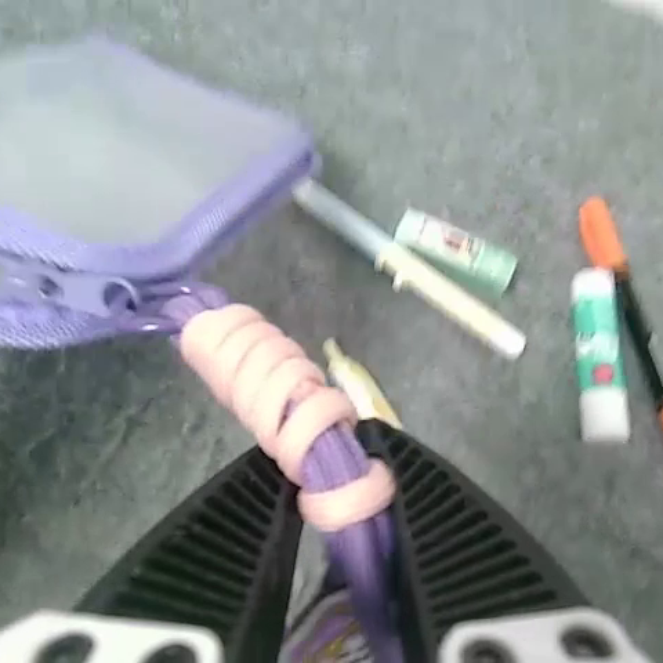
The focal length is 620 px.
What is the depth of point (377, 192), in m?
0.325
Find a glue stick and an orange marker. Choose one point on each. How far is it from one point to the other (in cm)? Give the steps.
Glue stick: at (593, 290), depth ≈ 29.7 cm
Orange marker: at (602, 245), depth ≈ 31.8 cm
Difference across the image ≈ 2.7 cm
Depth difference = 31.8 − 29.7 = 2.1 cm
Total distance = √(difference across the image² + depth difference²) = √(2.7² + 2.1²) = 3.4 cm
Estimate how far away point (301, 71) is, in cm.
35.4
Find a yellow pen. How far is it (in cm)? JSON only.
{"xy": [350, 376], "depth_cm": 27.2}
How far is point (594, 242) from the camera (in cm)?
32.2
